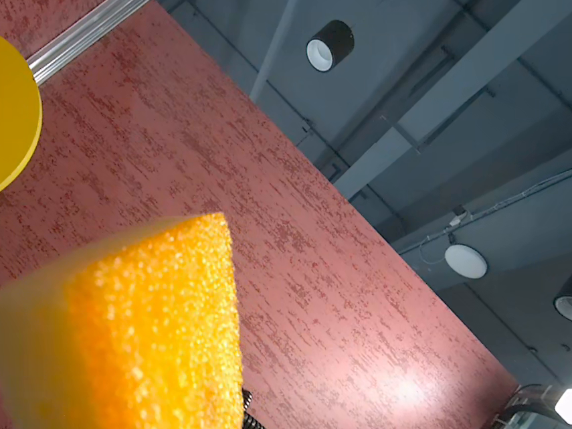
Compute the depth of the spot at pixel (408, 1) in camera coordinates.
Approximately 2880 millimetres
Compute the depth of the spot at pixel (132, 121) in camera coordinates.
Approximately 842 millimetres
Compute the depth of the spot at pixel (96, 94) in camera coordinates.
Approximately 838 millimetres
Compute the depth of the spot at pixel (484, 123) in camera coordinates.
Approximately 2986 millimetres
